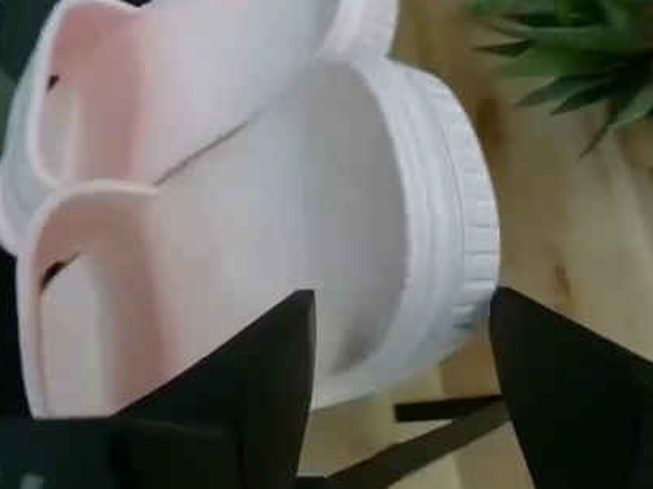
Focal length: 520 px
Input: How far do the fingertips need to slide left or right to match up with the pink slide near (166, 69)? Measure in inches. A rough figure will do.
Output: left: 4
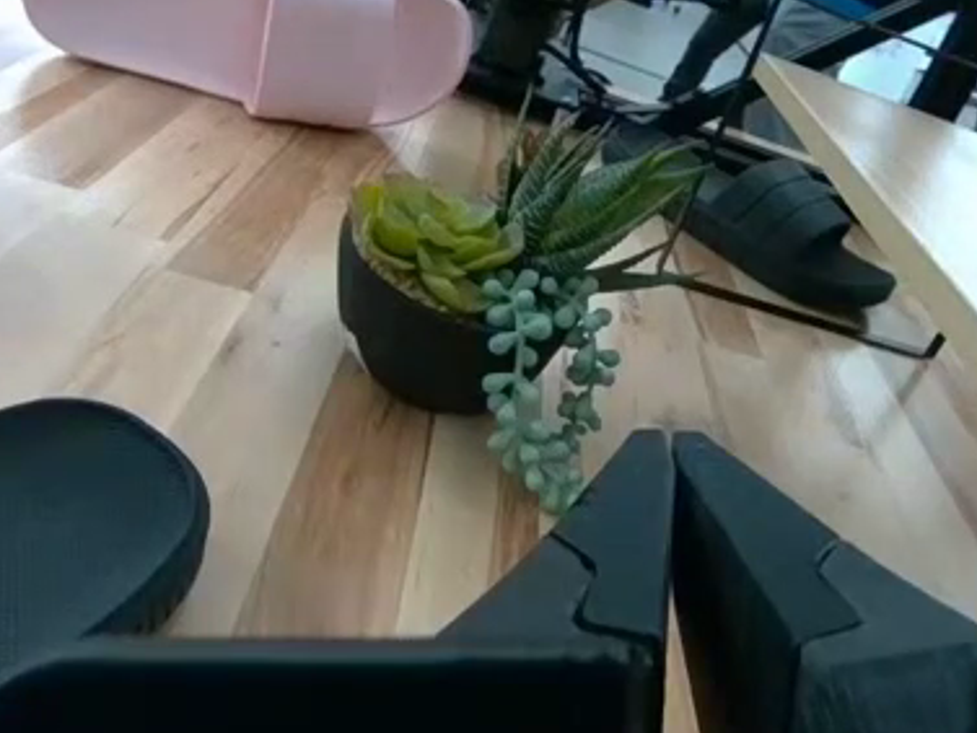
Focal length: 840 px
Input: How far do the fingertips need to slide left or right to match up with the black slide near (6, 540)? Measure in inches. A rough figure will do.
Output: left: 6
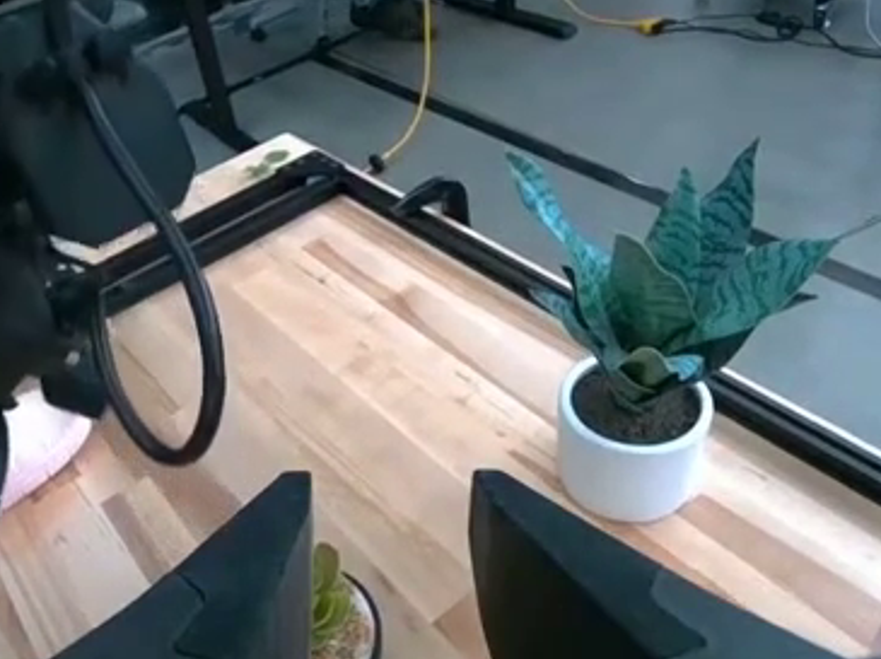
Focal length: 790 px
Input: How far do the fingertips need to slide left or right to match up with the small succulent near (667, 307)? Measure in inches. A rough figure will do.
Output: right: 7
